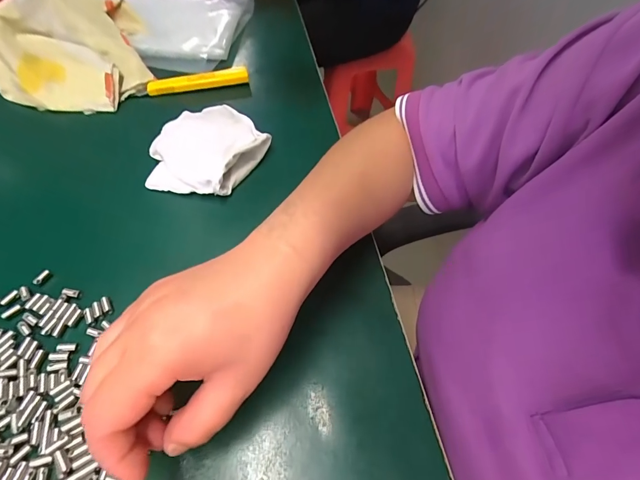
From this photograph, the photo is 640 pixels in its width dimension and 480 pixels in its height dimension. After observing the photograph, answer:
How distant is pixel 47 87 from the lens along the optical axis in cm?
38.9

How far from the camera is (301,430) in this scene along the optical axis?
22.4 centimetres

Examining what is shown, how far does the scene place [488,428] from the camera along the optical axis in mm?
217

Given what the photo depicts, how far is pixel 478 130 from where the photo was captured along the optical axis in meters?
0.26

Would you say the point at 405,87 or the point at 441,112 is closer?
the point at 441,112

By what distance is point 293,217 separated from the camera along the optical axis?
22.1 cm

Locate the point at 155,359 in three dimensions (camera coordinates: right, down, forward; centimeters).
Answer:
(-7.3, 5.3, 15.9)

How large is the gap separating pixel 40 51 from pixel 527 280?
20.49 inches

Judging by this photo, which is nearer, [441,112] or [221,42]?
[441,112]

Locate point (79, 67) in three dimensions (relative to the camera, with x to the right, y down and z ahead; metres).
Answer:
(-0.263, -0.189, 0.393)

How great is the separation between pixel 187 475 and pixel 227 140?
0.881ft

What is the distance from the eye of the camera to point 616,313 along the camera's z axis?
0.617ft

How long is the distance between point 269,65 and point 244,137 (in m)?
0.13

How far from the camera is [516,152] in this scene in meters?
0.24

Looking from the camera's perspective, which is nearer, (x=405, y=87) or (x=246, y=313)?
(x=246, y=313)

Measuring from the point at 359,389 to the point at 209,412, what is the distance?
10.2 cm

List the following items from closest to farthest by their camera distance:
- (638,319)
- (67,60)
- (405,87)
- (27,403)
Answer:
(638,319), (27,403), (67,60), (405,87)

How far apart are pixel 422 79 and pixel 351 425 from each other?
4.763 ft

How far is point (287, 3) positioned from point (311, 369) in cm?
63.6

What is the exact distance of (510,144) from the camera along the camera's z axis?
0.787 ft

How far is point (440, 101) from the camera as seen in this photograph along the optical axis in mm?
288

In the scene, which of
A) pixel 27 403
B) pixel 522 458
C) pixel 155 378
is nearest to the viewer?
pixel 155 378

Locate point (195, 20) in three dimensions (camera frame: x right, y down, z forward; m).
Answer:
(-0.163, -0.289, 0.472)
